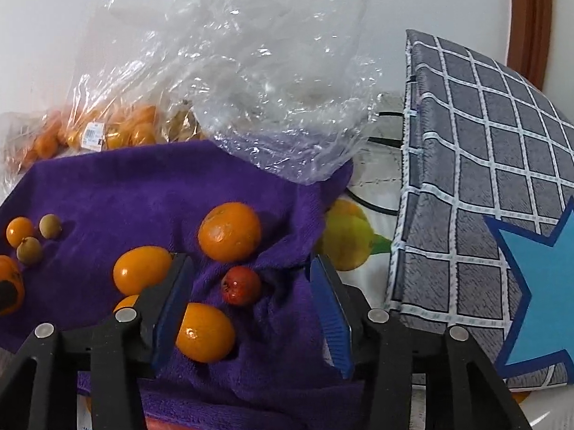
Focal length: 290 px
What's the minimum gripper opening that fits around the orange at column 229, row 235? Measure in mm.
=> around 41 mm
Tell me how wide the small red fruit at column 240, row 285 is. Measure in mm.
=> around 23 mm
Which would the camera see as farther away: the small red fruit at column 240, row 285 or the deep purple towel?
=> the small red fruit
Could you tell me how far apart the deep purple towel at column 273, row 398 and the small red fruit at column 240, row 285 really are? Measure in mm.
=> around 69 mm
